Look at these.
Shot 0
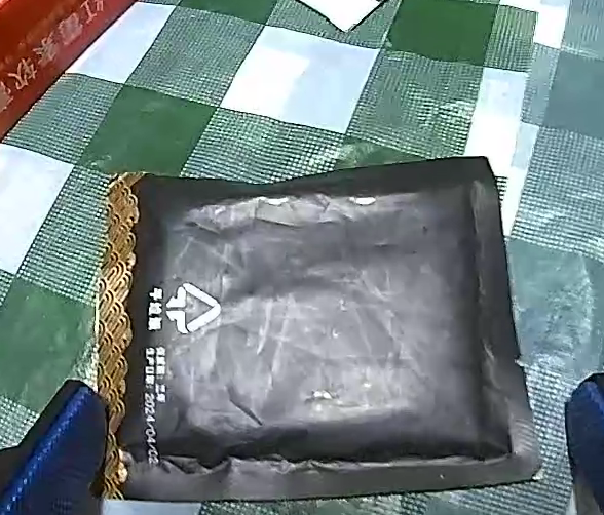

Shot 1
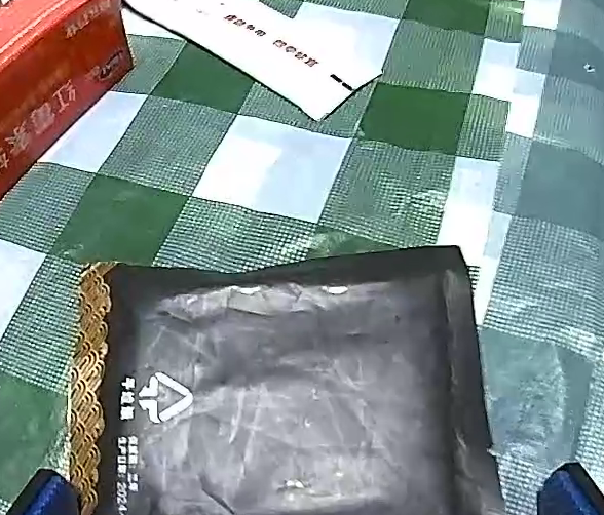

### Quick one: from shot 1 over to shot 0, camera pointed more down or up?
down

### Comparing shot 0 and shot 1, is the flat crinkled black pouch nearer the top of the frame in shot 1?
no

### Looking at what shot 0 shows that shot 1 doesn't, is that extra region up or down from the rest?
down

